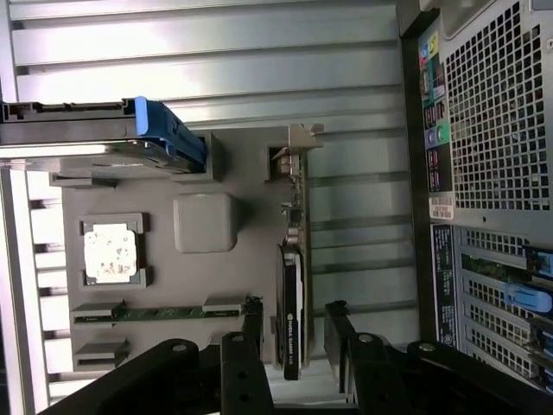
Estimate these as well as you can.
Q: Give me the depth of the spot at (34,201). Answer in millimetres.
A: 304 millimetres
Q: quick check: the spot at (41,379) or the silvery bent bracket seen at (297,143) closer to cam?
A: the silvery bent bracket seen at (297,143)
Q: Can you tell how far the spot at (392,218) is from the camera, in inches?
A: 12.1 inches
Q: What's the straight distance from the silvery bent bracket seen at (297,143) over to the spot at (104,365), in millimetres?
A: 245 millimetres
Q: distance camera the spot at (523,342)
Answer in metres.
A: 0.220 metres
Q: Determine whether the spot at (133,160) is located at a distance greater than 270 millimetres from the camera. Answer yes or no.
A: no
